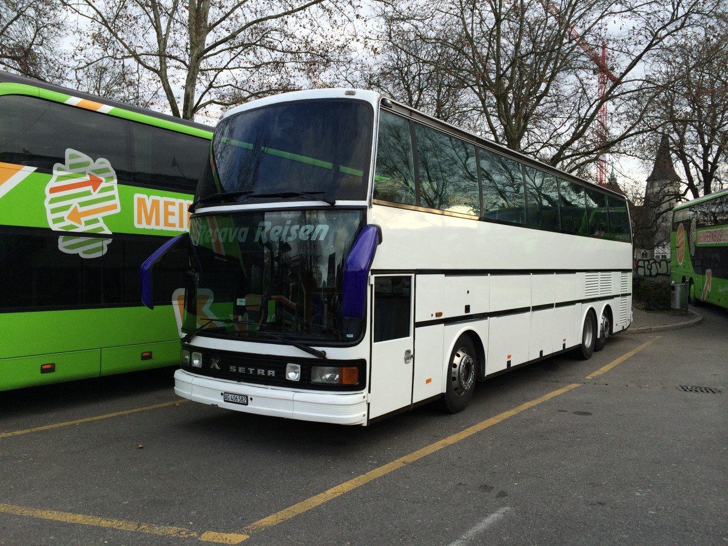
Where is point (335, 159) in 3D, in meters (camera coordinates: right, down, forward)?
(-0.27, -1.10, 5.82)

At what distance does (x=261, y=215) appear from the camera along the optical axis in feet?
19.3

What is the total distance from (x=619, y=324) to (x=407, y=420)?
882cm

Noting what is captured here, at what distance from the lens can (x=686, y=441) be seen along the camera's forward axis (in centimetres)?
629

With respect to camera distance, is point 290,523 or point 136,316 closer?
point 290,523

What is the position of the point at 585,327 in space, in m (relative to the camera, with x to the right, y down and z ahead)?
(4.42, 1.08, 12.02)

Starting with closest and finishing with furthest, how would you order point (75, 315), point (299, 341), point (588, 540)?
point (588, 540), point (299, 341), point (75, 315)

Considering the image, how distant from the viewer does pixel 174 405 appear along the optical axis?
25.7 ft

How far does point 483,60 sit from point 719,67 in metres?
8.06

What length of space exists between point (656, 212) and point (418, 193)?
49.1 meters

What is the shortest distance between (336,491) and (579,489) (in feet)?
6.47

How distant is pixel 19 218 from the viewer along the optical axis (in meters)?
6.96

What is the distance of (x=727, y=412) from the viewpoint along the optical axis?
757 cm

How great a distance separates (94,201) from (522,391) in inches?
257

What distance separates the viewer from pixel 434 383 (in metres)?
6.74

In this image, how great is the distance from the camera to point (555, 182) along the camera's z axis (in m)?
10.7

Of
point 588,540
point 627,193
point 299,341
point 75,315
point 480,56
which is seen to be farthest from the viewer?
point 627,193

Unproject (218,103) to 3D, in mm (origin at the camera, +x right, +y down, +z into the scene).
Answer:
(-4586, -5352, 19000)

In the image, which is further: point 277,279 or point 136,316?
point 136,316

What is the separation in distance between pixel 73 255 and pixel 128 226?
2.81 ft

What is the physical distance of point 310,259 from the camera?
221 inches

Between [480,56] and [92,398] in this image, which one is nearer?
[92,398]

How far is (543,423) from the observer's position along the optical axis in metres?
7.06
